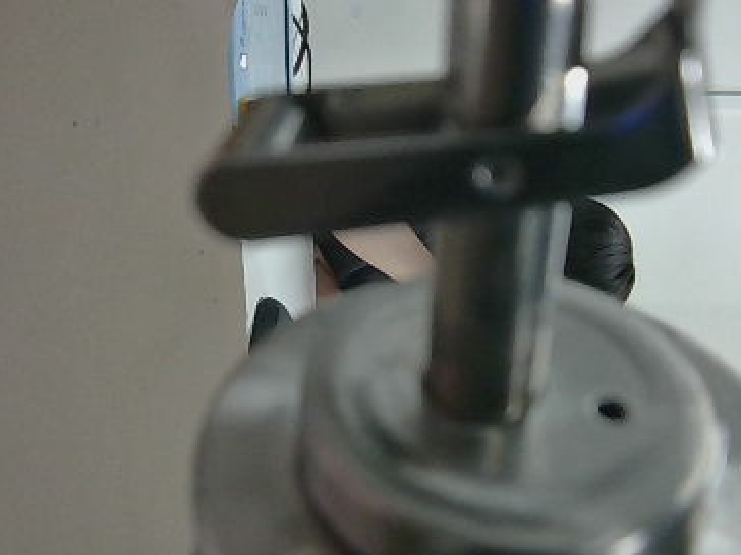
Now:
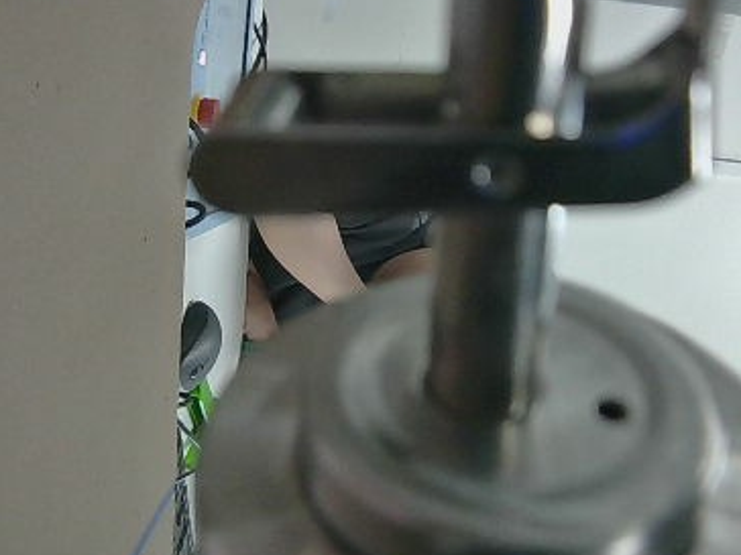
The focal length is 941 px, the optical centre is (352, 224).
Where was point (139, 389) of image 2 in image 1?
[212, 396]
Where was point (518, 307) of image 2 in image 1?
moved
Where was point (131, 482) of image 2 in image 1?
hidden
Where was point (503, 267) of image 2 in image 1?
moved
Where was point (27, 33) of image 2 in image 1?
[59, 76]
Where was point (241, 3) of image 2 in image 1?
out of view
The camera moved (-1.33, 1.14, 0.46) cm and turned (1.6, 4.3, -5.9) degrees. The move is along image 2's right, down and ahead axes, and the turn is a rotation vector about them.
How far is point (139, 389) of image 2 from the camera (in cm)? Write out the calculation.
In image 1: (212, 396)
Lens distortion: small
With the camera's turn undone = (212, 396) rotated by (-1.6, -4.3, 5.9) degrees = (119, 407)
Parallax in x = 119 − 139 = -20 px
Pixels from centre = 119 − 352 = -233 px
Depth = (focal length × move right − pixels from centre × move ahead) ÷ parallax = (941 × (-1.33) − (-233) × 0.46) ÷ (-20) = (-1251.53 − (-107.18)) ÷ (-20) = -1144.35 ÷ (-20) = 57.2 cm
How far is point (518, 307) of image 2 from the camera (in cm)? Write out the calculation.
In image 1: it moved, so can't triangulate
Estimated depth ≈ 12.5 cm
